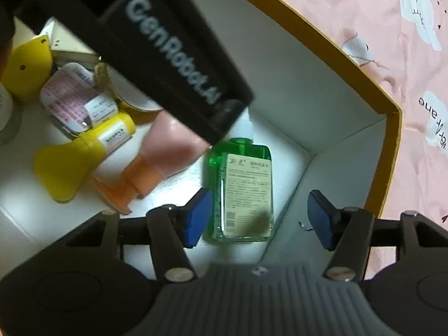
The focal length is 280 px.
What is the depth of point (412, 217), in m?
0.083
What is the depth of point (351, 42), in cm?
27.4
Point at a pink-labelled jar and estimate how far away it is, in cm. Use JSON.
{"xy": [74, 100], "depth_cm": 16.8}
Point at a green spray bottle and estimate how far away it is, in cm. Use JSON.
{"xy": [243, 195], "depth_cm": 19.5}
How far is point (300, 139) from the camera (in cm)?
25.0
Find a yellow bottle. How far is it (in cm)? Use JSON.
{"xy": [82, 158], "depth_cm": 15.6}
